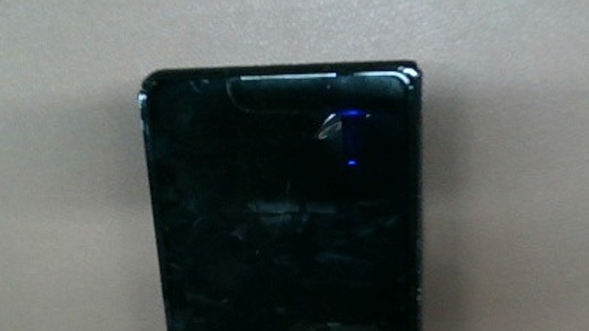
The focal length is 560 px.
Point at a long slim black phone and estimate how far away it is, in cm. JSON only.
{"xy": [286, 294], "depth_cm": 14.1}
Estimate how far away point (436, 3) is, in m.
0.139
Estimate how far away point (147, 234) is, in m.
0.159
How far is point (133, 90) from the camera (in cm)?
14.7
